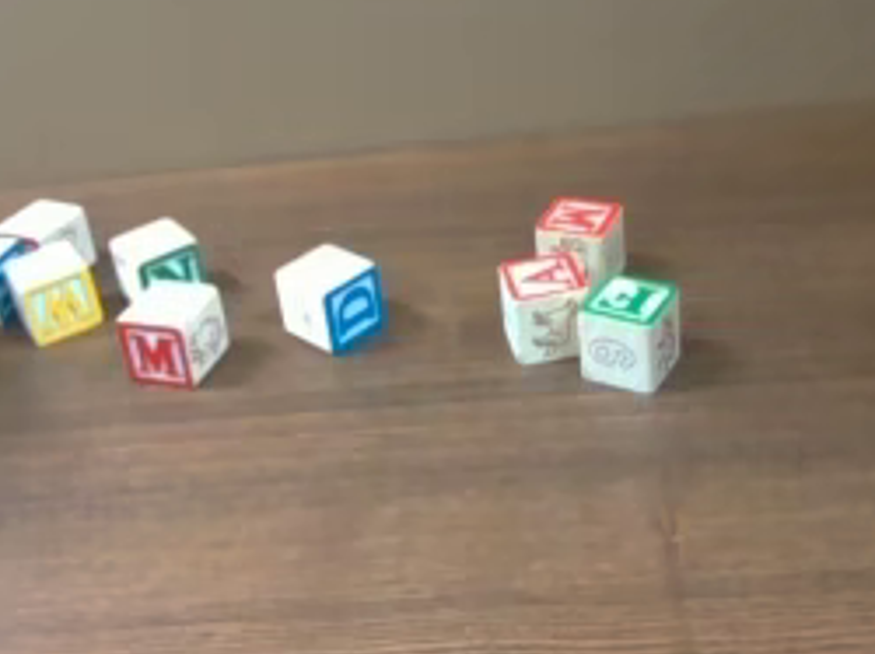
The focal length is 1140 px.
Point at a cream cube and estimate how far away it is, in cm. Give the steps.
Position in the image: (330, 281)
Opposite edges: (330, 246), (330, 351)
Apparent size = 351 − 246 = 105 px
Physical size ≈ 4.3 cm
Distance from the camera = focal length × physical size ÷ apparent size = 1140 × 4.3 ÷ 105 = 46.7 cm
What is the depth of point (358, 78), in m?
0.629
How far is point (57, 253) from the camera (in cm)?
50.0
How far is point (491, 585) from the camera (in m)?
0.342
